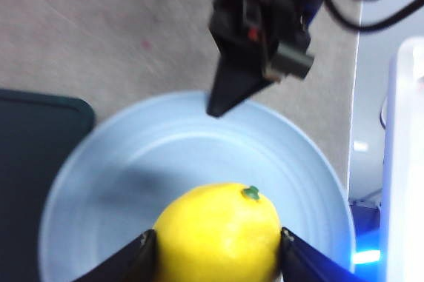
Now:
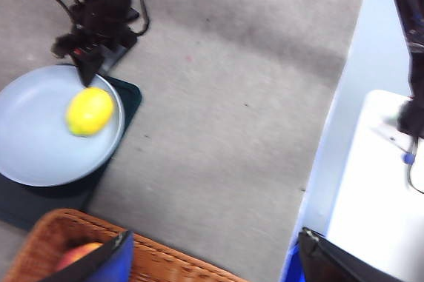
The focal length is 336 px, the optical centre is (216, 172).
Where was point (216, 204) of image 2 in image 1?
hidden
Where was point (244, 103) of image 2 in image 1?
hidden
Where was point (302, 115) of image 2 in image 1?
[319, 97]
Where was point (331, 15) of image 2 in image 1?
out of view
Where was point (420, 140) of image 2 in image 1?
out of view
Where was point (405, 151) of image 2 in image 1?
out of view
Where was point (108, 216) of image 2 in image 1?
out of view
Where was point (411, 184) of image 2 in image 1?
out of view
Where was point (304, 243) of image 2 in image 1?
on the gripper
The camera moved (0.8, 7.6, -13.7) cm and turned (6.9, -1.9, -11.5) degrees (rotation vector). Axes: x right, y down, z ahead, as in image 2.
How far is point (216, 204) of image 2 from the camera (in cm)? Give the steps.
Same point in image 1: hidden, so can't triangulate
Depth by eye: about 47.7 cm
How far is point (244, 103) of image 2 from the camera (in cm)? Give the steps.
Same point in image 1: hidden, so can't triangulate
Depth by eye: about 53.9 cm
